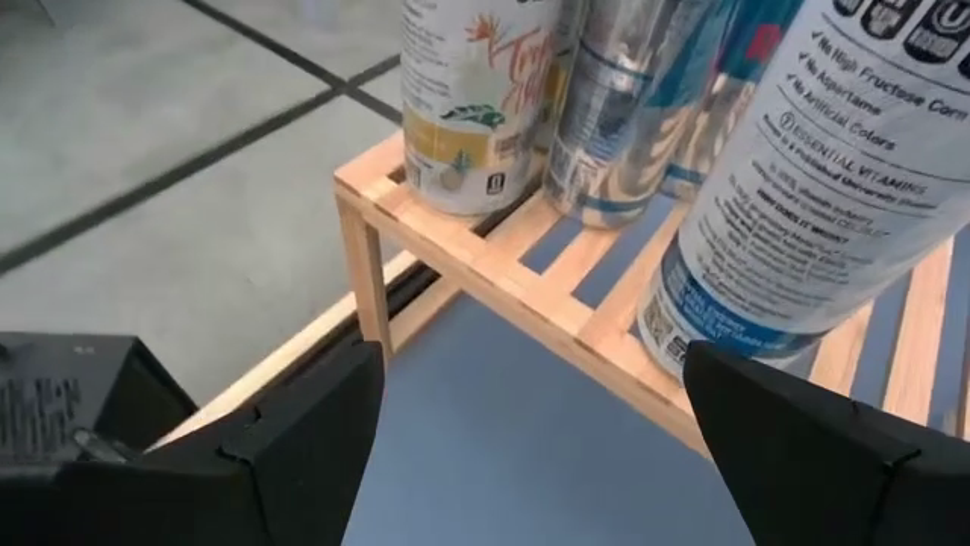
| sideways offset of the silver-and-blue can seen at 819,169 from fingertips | right 6.5cm |
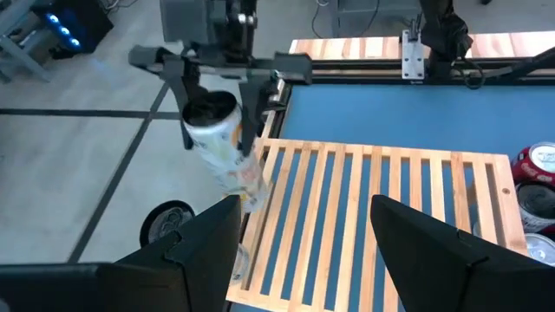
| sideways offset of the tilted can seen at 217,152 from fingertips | left 7.3cm |
